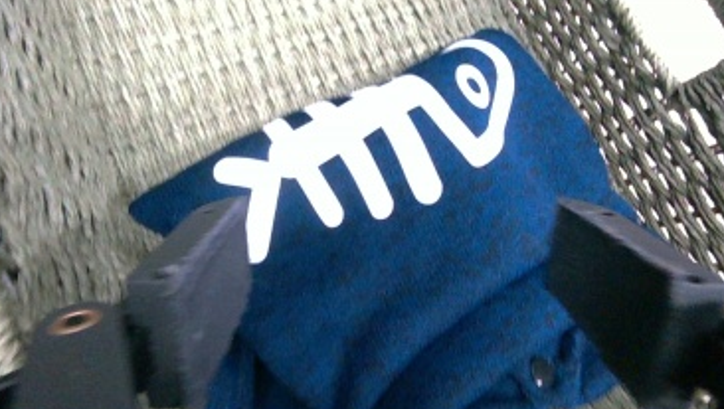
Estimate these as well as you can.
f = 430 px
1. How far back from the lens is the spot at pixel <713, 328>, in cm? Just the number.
6.6
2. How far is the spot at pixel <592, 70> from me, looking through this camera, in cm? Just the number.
23.5
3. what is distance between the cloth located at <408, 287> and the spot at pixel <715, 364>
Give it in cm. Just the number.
10.5
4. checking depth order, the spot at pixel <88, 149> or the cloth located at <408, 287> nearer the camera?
cloth located at <408, 287>
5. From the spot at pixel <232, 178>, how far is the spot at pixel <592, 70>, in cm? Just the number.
20.2
